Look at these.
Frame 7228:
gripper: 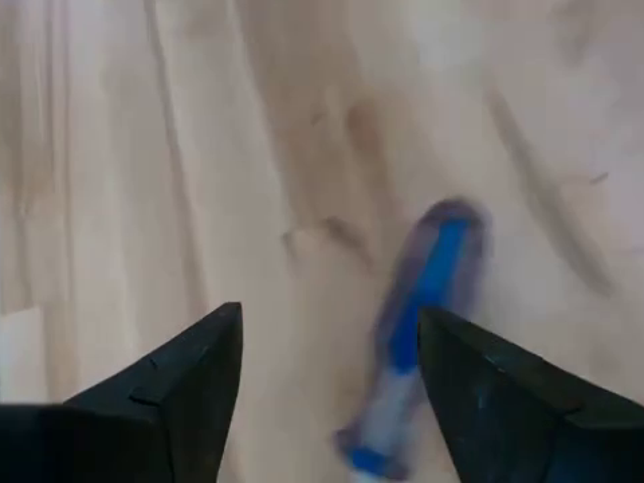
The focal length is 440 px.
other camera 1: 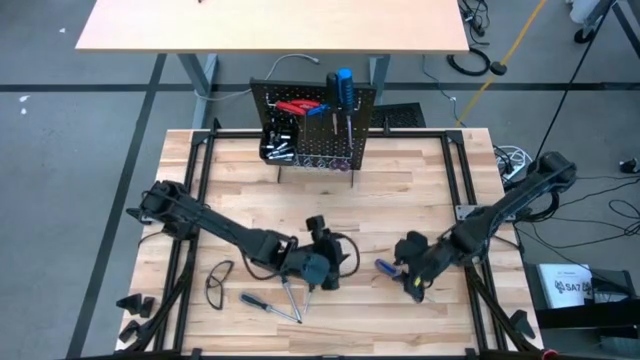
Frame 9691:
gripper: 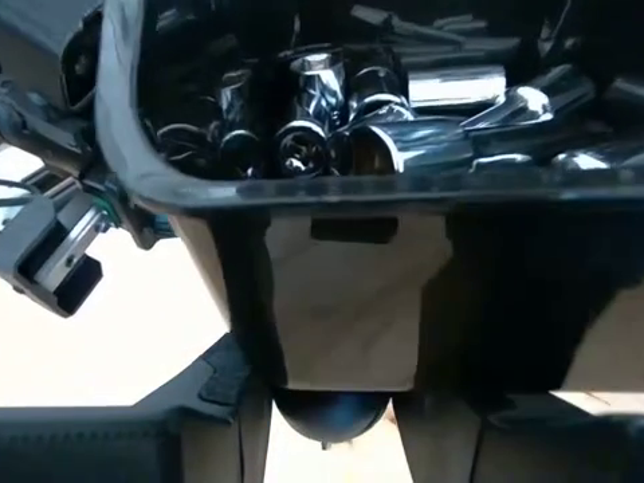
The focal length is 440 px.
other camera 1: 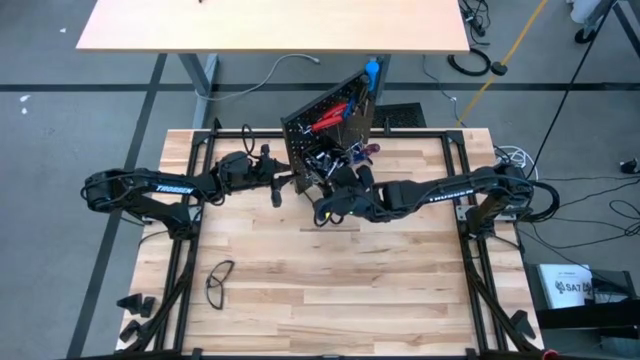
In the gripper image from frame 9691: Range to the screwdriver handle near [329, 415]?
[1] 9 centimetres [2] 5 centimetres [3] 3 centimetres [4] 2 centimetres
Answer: [1] 9 centimetres
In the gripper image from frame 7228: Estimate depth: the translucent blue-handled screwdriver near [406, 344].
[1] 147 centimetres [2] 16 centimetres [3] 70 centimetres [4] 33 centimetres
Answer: [2] 16 centimetres
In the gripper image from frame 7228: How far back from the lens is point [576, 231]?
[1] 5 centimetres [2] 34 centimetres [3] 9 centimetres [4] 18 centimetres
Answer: [4] 18 centimetres
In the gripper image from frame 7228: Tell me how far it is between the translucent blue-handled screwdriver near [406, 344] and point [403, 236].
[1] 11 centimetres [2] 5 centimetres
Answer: [2] 5 centimetres
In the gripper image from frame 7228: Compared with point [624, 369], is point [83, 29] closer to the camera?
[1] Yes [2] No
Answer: [2] No
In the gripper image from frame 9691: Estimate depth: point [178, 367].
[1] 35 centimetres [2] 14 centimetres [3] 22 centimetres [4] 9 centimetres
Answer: [1] 35 centimetres
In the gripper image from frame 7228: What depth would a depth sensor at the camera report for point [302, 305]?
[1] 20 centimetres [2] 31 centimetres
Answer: [1] 20 centimetres
